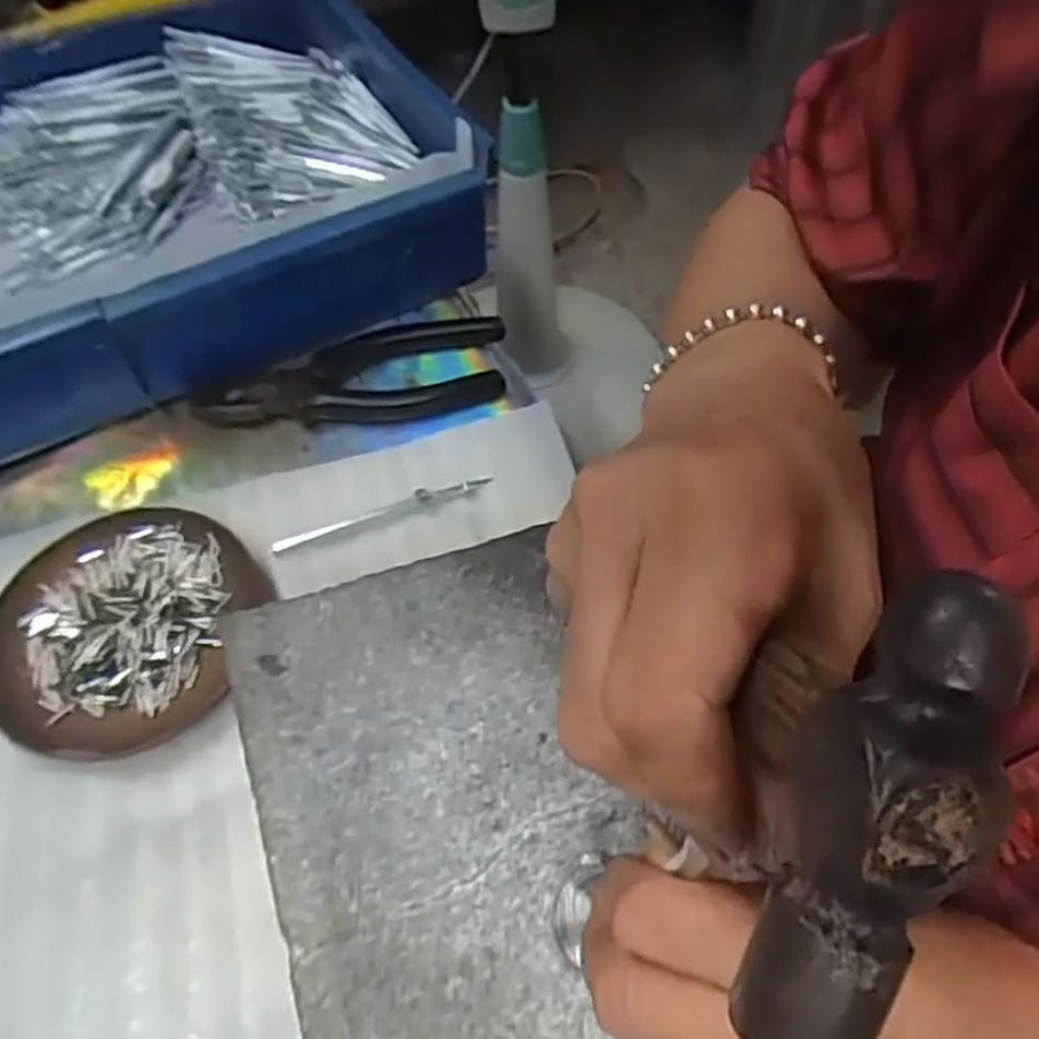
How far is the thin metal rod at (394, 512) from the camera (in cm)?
42.0
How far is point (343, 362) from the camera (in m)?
0.458
